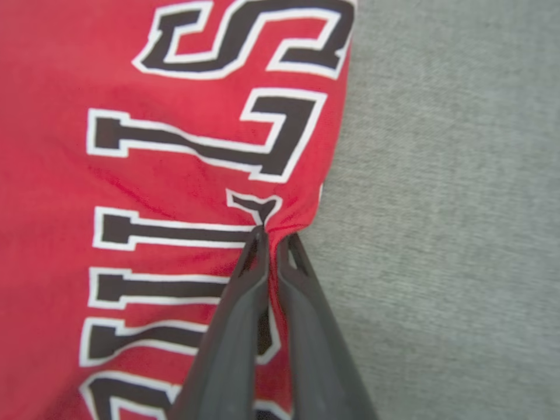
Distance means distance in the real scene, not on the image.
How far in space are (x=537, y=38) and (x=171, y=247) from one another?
16.6 centimetres

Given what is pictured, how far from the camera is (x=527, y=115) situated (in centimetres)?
11.2

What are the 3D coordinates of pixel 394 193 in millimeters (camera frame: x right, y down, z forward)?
(41, -6, 107)

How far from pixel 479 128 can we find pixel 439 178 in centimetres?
2.6

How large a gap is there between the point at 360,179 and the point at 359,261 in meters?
0.03

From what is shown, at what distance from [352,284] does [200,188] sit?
0.06m

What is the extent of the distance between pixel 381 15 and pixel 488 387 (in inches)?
5.69

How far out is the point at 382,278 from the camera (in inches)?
4.10

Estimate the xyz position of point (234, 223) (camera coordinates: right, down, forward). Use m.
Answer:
(-0.016, 0.005, 0.099)

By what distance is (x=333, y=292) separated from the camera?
10.3 centimetres

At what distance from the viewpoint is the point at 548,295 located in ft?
0.35

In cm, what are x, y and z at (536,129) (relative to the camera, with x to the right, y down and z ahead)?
(9.7, -3.1, 11.2)

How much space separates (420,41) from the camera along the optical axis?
0.11 m

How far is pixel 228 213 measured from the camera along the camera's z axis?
3.90 inches

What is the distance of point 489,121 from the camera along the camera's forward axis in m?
0.11

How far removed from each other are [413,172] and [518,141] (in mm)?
43

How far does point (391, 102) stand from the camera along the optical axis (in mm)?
110

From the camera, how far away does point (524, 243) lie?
10.7 centimetres
